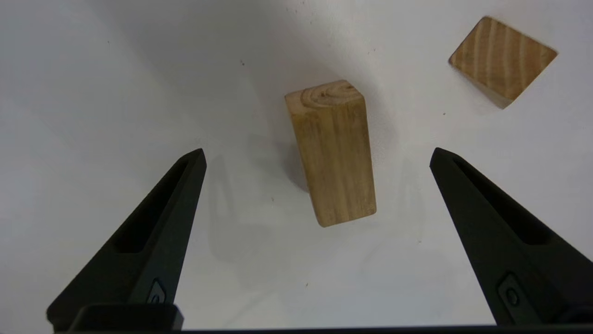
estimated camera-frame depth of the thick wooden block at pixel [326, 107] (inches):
4.4
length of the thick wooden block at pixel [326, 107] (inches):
2.5
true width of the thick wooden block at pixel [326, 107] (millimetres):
29
